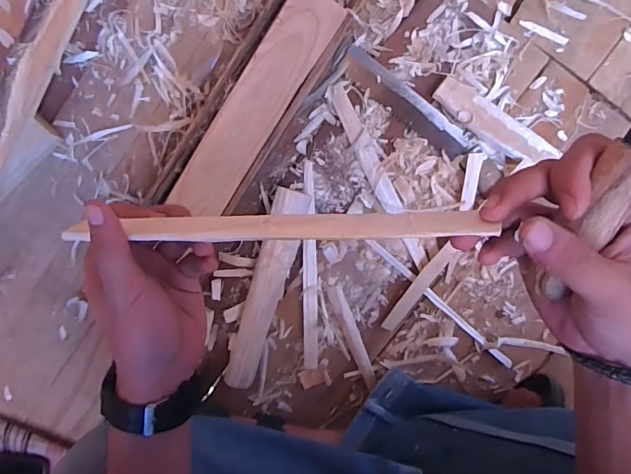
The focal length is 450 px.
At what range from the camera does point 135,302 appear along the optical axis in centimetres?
26.9

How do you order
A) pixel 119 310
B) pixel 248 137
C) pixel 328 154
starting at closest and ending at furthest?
pixel 119 310
pixel 248 137
pixel 328 154

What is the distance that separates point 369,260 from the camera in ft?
1.838

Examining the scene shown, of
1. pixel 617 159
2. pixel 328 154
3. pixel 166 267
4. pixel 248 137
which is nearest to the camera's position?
pixel 617 159

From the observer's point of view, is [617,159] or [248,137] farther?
[248,137]

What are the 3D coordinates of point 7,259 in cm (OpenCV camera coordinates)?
(-38.6, 2.9, 56.6)

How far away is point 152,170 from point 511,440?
19.39 inches

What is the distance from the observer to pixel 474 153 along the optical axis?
532mm

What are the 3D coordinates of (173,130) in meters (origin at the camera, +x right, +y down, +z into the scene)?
(-0.173, -0.129, 0.546)

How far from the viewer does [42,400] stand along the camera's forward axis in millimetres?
595

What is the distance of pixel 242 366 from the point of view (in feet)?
1.826

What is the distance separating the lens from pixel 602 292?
0.206 m

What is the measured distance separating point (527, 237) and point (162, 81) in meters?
0.467

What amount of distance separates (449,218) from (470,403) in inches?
14.84

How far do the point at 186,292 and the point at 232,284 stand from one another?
0.252 m

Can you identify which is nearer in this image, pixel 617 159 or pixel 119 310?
pixel 617 159

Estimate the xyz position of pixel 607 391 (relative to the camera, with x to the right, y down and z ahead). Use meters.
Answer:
(0.174, 0.092, 0.269)

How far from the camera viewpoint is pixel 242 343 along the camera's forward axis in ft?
1.815

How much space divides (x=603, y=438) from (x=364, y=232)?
0.705ft

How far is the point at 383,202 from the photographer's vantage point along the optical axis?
54.5 centimetres

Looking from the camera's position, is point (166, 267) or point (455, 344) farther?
point (455, 344)

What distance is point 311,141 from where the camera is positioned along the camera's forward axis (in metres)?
0.547

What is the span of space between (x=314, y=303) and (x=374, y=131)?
223mm
